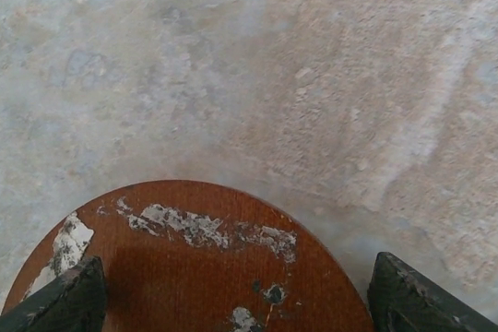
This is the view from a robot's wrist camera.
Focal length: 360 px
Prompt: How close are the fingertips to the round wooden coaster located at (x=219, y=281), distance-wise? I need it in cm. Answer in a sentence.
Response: The round wooden coaster located at (x=219, y=281) is located 0.7 centimetres from the end effector's fingertips.

